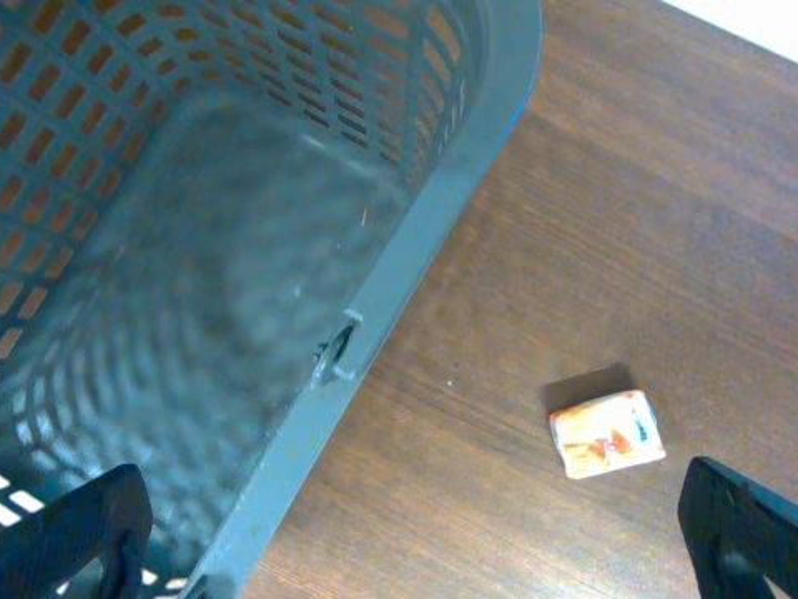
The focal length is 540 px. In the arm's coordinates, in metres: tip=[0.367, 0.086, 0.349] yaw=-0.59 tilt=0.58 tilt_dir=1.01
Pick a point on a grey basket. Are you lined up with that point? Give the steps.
Grey basket: at (148, 333)
Going straight down, the gripper lands at: (425, 396)
Offset right in the picture ~ -0.226 m
Offset up in the picture ~ 0.048 m
Picture right, in the arm's axes = (cos(yaw), sin(yaw)) = (cos(-0.59), sin(-0.59)) = (0.831, -0.556)
Picture up, in the arm's axes = (-sin(yaw), cos(yaw)) = (0.556, 0.831)
Move = offset right * picture right + offset up * picture up = -0.226 * (0.831, -0.556) + 0.048 * (0.556, 0.831) = (-0.161, 0.166) m
New position = tip + move = (0.367, 0.086) + (-0.161, 0.166) = (0.206, 0.252) m
Distance to move = sqrt((-0.161)**2 + 0.166**2) = 0.231 m
Lined up (within 0.02 m)? 0.231 >= 0.02, so no
